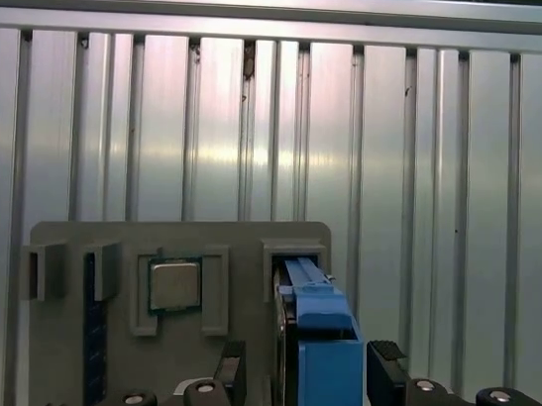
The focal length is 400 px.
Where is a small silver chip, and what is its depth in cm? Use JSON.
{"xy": [174, 280], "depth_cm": 26.2}
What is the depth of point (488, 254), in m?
0.292
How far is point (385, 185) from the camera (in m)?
0.290
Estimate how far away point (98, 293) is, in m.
0.247
